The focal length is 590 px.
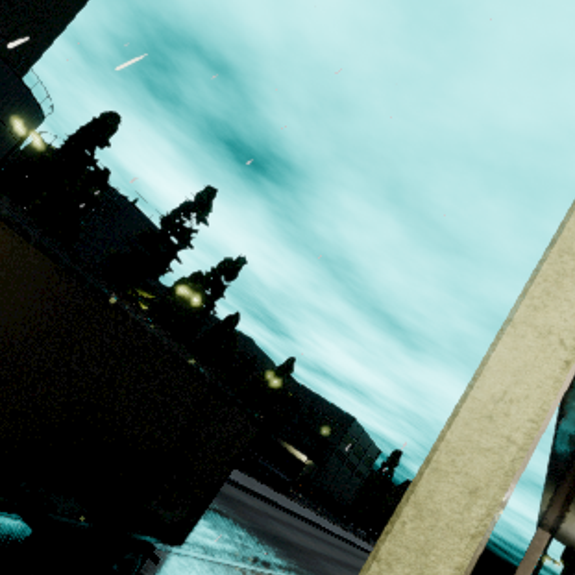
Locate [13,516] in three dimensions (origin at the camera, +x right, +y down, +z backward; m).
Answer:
(-4.39, 3.63, -9.60)

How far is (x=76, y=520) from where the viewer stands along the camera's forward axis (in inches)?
331

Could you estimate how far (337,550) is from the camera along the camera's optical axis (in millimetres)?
51366

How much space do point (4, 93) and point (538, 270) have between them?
150 ft

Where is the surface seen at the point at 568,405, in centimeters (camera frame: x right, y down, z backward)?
(253, 104, -551)

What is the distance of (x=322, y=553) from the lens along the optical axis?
133 feet

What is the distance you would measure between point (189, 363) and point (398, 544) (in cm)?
732

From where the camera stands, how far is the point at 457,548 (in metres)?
1.84

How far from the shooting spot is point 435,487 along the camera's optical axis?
193 centimetres

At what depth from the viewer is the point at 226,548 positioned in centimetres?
2056

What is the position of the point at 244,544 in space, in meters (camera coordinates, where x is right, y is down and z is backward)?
(-1.69, 9.87, -23.65)

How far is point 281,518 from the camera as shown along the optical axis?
143 feet

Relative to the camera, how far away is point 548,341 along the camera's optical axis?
6.65 ft

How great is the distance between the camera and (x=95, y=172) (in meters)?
44.4

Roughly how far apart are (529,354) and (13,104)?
46769 millimetres
